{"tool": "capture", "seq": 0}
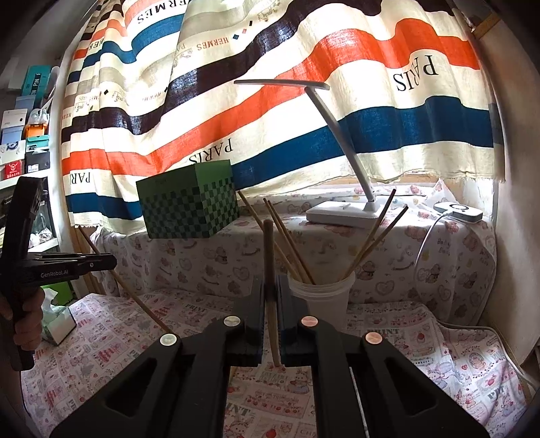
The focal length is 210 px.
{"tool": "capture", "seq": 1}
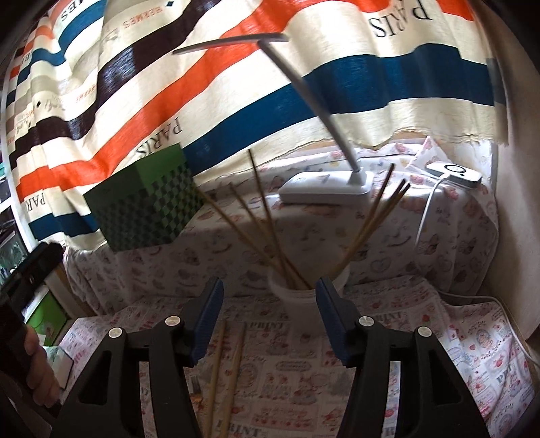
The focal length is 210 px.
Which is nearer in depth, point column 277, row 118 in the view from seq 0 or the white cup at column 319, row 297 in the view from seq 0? the white cup at column 319, row 297 in the view from seq 0
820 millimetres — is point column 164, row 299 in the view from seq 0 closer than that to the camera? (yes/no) yes
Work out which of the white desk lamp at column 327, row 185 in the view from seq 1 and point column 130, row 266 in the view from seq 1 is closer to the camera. the white desk lamp at column 327, row 185 in the view from seq 1
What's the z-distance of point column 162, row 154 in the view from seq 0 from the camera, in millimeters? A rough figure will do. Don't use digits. four hundred seventeen millimetres
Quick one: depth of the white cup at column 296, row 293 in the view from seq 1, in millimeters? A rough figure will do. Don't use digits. two hundred six millimetres
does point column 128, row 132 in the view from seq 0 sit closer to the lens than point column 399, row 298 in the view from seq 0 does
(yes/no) no
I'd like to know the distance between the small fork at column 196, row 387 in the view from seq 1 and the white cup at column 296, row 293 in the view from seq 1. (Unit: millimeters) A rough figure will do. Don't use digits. one hundred ninety-six millimetres
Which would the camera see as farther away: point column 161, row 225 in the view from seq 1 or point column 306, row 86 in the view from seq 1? point column 161, row 225 in the view from seq 1
